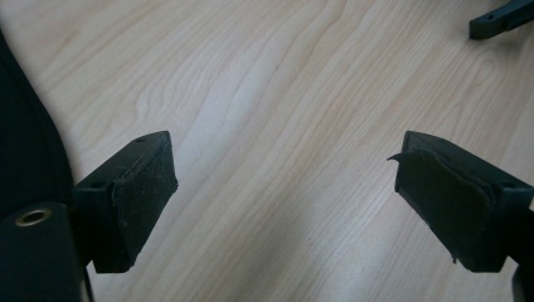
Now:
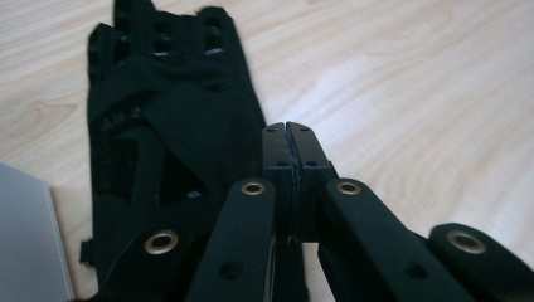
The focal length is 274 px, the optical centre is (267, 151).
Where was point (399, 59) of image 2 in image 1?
out of view
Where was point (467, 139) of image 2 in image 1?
[215, 47]
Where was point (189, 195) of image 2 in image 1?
out of view
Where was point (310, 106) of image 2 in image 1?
[76, 51]
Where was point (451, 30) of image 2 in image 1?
out of view
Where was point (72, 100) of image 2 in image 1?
out of view
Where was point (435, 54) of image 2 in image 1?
out of view
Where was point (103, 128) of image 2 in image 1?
out of view
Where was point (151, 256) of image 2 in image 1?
on the gripper
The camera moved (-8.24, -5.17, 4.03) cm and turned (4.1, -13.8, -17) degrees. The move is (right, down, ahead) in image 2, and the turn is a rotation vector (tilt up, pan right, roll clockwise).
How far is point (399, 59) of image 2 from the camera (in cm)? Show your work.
Same point in image 1: out of view, so can't triangulate
Estimated depth ≈ 17.9 cm
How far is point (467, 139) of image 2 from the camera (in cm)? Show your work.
Same point in image 1: (215, 47)
Lens distortion: small
Without the rotation = (215, 47) rotated by (-4.1, 13.8, 17) degrees = (310, 68)
Parallax in x = 310 − 467 = -157 px
Pixels from centre = 310 − 267 = 43 px
Depth = (focal length × move right − pixels from centre × move ahead) / parallax = (274 × (-8.24) − 43 × 4.03) / (-157) = (-2257.76 − 173.29) / (-157) = -2431.05 / (-157) = 15.5 cm
